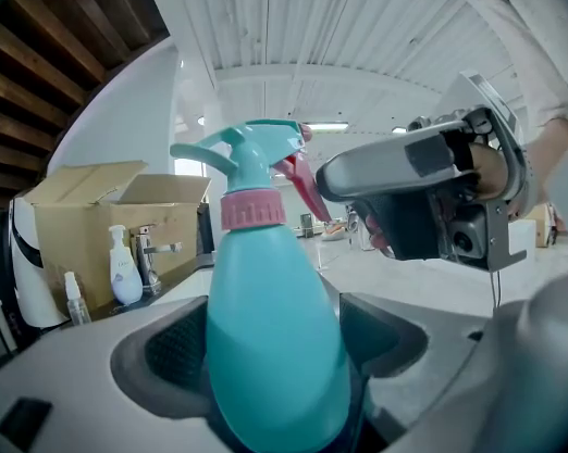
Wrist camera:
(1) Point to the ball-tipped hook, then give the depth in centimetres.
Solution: not in frame
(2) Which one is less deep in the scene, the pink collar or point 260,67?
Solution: the pink collar
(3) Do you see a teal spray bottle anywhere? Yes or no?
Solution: yes
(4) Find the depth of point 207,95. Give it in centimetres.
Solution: 151.7 centimetres
